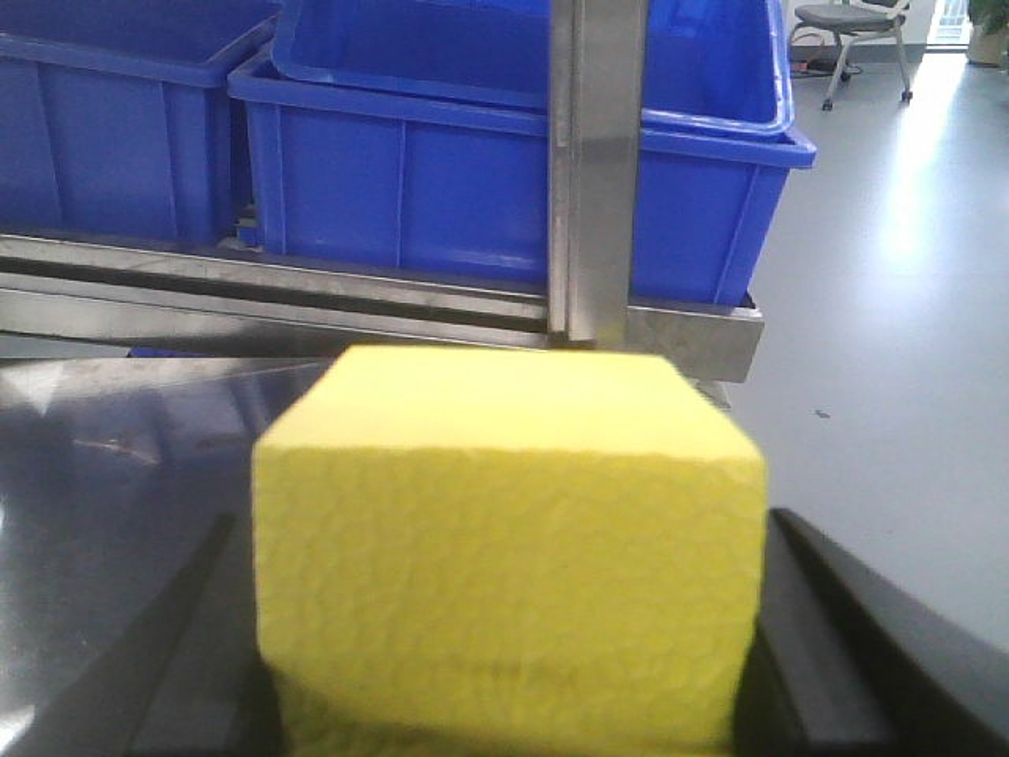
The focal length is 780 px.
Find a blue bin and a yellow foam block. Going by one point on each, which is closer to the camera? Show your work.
Blue bin: at (123, 142), depth ≈ 66.4 cm
Yellow foam block: at (510, 543), depth ≈ 8.0 cm
Comparison: 8.0 < 66.4
Closer to the camera: yellow foam block
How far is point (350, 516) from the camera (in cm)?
7.8
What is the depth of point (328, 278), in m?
0.668
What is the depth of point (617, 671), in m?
0.084
